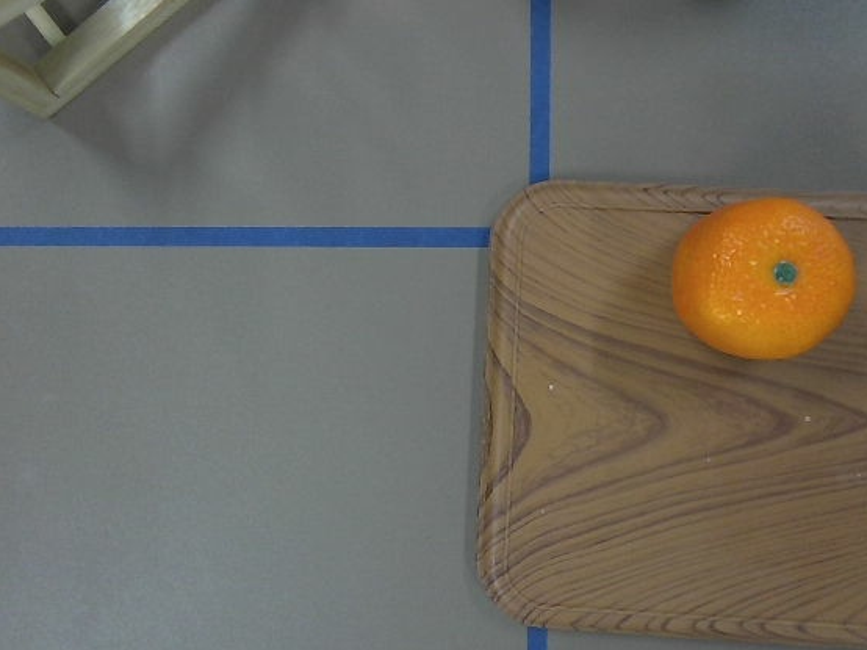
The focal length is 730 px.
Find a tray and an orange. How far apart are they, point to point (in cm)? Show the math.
Tray: at (678, 487), depth ≈ 34.3 cm
Orange: at (764, 276), depth ≈ 29.5 cm
Gap across the image ≈ 10.0 cm
Depth gap = 34.3 − 29.5 = 4.8 cm
Distance = √(gap across the image² + depth gap²) = √(10.0² + 4.8²) = 11.1 cm
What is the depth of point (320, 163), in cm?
36.9
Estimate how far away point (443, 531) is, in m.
0.361
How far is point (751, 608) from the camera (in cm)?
34.0
